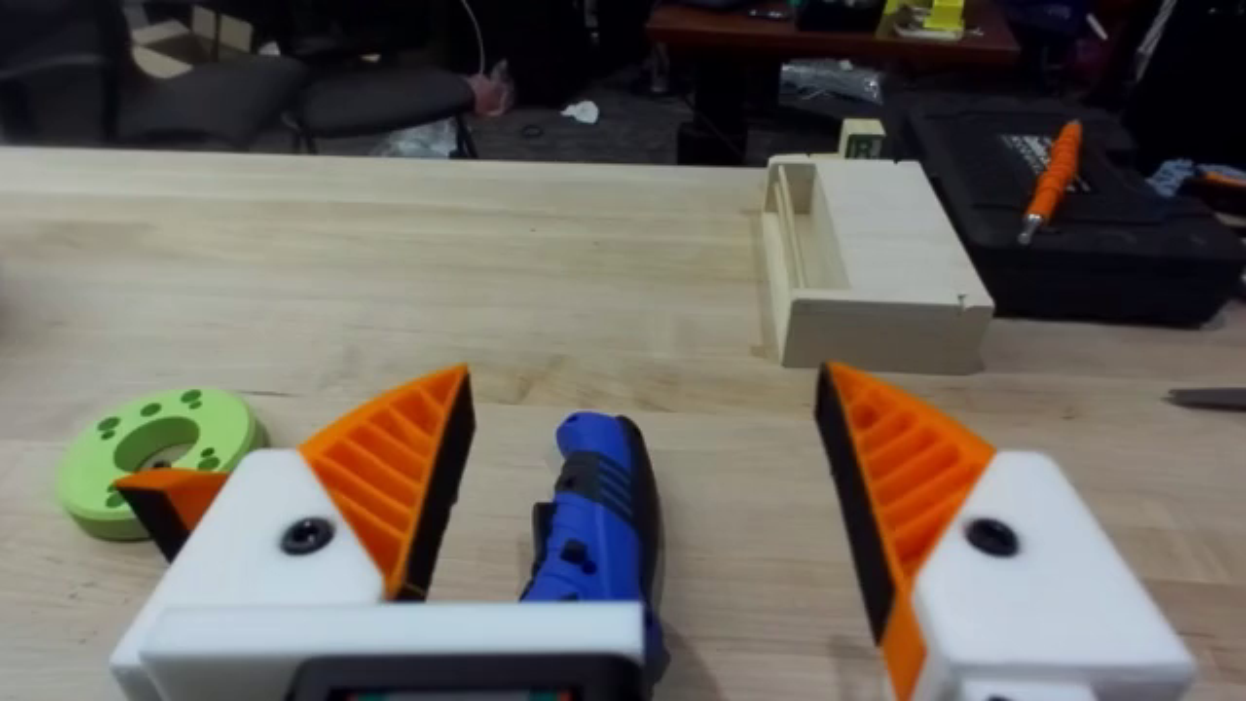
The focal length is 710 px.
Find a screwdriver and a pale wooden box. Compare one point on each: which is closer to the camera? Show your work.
Screwdriver: at (1062, 166), depth ≈ 47.2 cm
Pale wooden box: at (880, 300), depth ≈ 39.9 cm
Compare the depths: 39.9 < 47.2
Closer to the camera: pale wooden box
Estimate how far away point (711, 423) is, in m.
0.395
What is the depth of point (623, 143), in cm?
284.3
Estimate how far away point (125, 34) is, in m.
1.876
